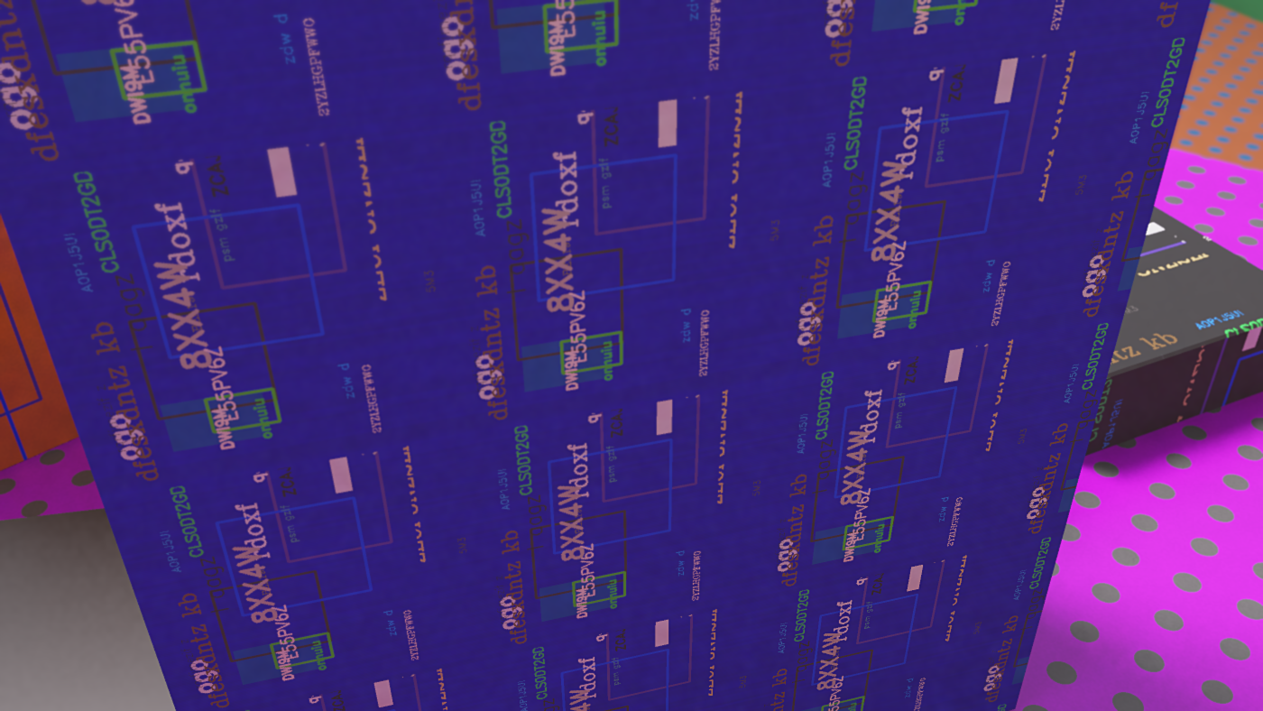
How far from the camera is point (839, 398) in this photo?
0.205m

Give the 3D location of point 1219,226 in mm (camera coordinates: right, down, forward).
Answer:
(216, -48, 449)

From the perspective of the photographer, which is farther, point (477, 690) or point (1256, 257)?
point (1256, 257)

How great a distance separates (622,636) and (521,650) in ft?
0.061

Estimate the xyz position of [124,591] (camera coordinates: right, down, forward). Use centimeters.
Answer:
(-11.3, 5.3, 27.3)

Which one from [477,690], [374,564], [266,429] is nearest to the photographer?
[266,429]

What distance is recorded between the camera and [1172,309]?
353 millimetres

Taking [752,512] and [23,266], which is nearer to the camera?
[23,266]

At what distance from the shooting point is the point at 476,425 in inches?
7.37

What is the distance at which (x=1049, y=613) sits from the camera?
0.977 ft

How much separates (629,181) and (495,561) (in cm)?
7.2

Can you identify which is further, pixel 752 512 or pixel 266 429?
pixel 752 512

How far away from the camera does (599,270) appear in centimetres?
17.7

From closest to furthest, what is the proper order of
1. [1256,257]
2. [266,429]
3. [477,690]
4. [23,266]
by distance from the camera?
[23,266] < [266,429] < [477,690] < [1256,257]

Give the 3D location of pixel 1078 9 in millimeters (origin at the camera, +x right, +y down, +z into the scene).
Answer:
(64, -49, 174)

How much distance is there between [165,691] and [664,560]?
0.112 metres

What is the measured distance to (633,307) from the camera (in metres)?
0.182

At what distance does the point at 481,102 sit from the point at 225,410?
0.058 meters

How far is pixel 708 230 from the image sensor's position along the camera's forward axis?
17.8 cm

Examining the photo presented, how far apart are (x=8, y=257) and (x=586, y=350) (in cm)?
20.5

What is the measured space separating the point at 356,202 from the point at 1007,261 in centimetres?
10.4

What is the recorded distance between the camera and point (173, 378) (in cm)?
16.8

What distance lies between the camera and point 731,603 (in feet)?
0.745
